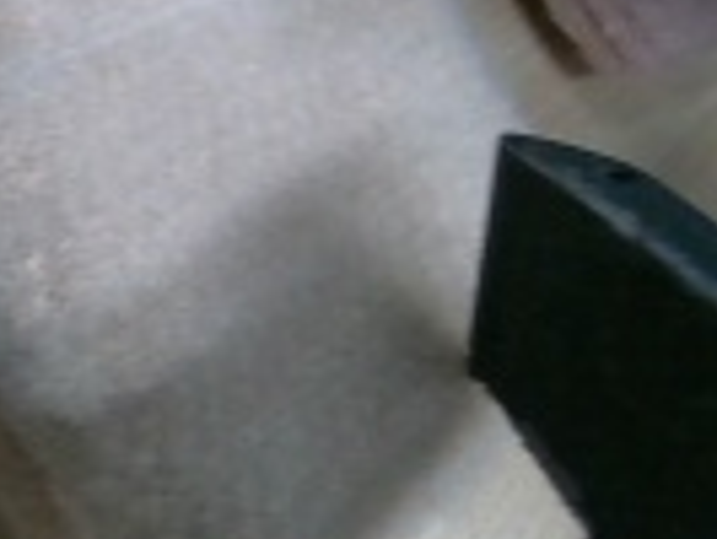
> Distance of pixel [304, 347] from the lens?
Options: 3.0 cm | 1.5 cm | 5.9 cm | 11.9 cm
11.9 cm
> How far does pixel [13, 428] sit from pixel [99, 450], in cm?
0.9 cm
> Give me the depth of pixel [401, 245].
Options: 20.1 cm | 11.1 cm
11.1 cm
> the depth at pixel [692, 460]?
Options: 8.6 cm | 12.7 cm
8.6 cm
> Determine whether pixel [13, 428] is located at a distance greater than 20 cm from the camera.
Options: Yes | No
No
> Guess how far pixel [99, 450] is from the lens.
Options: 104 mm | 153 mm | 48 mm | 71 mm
104 mm
